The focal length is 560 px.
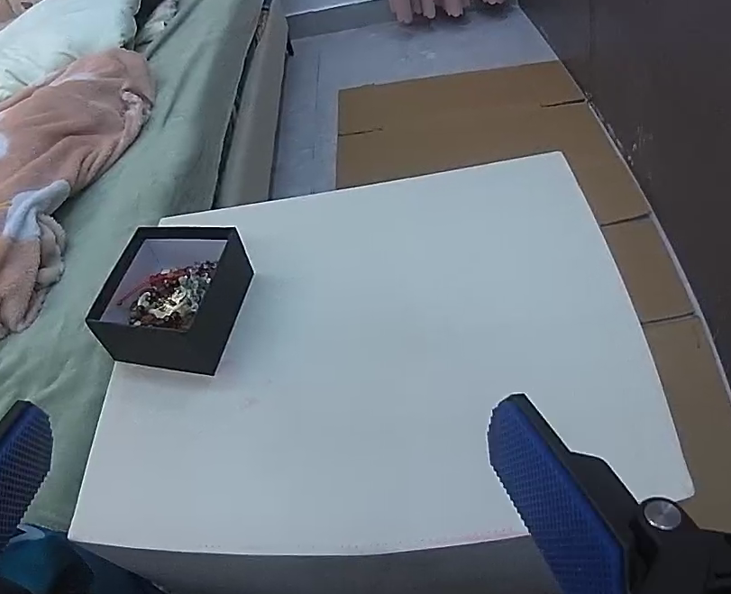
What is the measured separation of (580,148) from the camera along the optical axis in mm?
1227

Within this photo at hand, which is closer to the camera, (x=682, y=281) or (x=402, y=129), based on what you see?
(x=682, y=281)

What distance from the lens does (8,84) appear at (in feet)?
2.91

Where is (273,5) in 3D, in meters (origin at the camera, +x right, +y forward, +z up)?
(-0.260, 1.526, 0.895)

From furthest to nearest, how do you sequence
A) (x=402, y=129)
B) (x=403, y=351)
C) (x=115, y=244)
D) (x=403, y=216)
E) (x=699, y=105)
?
(x=402, y=129), (x=699, y=105), (x=115, y=244), (x=403, y=216), (x=403, y=351)

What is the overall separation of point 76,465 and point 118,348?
111 mm

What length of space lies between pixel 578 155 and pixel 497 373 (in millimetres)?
979

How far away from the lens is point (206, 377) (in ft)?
1.46

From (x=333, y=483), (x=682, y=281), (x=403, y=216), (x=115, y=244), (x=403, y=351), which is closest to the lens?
(x=333, y=483)

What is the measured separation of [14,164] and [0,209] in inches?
4.19

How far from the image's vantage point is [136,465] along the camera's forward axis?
15.62 inches

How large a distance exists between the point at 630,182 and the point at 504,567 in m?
0.99

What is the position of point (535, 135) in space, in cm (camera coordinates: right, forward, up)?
(43.2, 129.1, 38.4)

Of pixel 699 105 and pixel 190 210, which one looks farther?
pixel 699 105

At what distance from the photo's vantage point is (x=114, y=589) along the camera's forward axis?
0.43 m

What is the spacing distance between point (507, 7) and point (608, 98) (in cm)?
82.5

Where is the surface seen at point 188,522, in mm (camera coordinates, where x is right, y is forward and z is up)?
(-120, 361, -165)

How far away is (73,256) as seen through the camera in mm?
581

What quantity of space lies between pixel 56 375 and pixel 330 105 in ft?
4.13

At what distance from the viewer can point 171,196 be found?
66.0 cm

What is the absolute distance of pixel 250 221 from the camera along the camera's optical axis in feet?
1.86

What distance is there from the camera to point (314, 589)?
435 mm

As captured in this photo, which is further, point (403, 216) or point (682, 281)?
point (682, 281)
